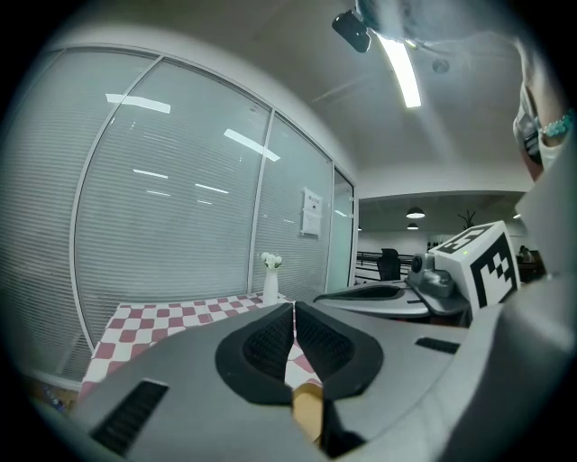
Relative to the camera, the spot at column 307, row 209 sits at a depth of 5 feet.
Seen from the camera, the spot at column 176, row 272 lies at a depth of 2 feet.
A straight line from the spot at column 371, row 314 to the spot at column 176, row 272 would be 3 feet long.
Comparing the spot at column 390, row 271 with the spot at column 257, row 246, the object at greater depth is the spot at column 390, row 271.
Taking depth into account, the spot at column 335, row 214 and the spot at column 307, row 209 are 2 feet apart.
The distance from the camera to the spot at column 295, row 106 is 4 feet.
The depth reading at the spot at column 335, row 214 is 6 feet.
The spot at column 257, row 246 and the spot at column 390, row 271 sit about 6 feet from each other.
